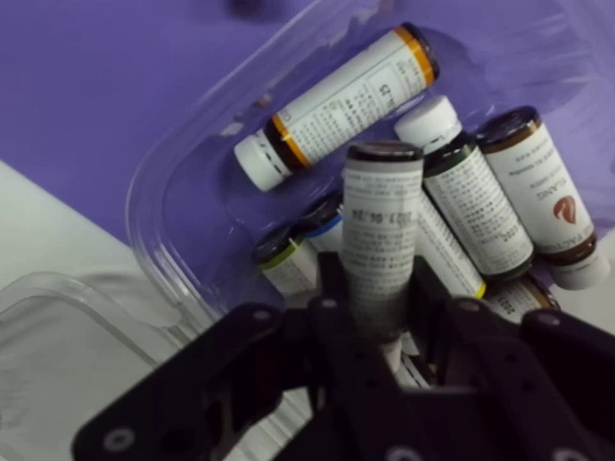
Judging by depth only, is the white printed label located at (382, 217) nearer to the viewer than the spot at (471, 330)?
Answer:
No
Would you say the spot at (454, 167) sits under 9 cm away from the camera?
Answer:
No
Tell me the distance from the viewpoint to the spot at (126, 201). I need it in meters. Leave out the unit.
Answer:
0.201
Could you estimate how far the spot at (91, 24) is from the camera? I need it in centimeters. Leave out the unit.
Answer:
17.7
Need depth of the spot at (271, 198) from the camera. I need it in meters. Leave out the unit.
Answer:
0.202
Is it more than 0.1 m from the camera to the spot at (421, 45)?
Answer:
Yes
